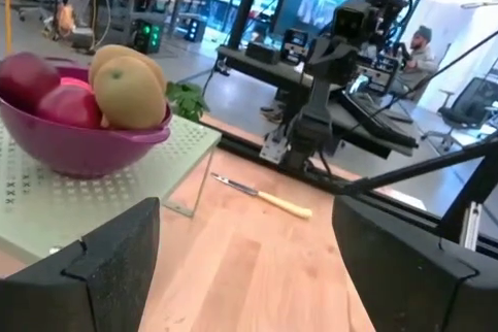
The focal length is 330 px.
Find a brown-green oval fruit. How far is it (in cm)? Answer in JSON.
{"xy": [106, 50], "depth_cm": 29.7}
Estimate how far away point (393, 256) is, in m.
0.074
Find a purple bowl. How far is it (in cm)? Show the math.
Pixel: (84, 153)
Endpoints: (8, 131), (152, 146)
Span in pixels = √((152 − 8)² + (146 − 131)²) = 145 px
Real span ≈ 10.9 cm
Depth = focal length × real span / span in pixels = 330 × 10.9 / 145 = 24.8 cm
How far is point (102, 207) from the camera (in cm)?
27.6
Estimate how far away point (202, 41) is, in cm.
592.3
